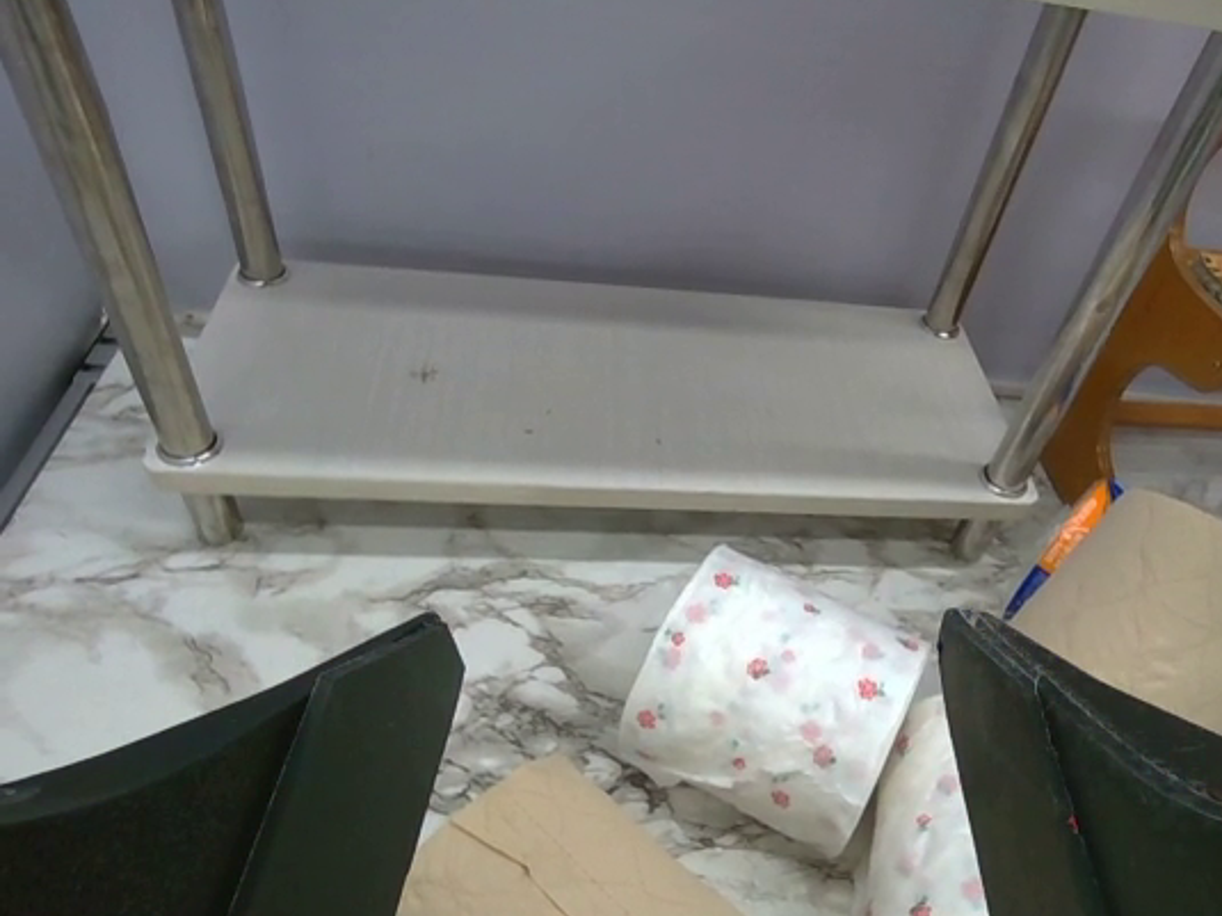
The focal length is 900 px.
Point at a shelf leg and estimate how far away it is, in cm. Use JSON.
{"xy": [42, 53], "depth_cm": 31.7}
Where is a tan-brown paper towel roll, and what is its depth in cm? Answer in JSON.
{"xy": [1170, 606], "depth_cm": 36.6}
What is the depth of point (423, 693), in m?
0.134
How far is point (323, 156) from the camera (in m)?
0.568
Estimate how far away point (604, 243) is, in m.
0.626
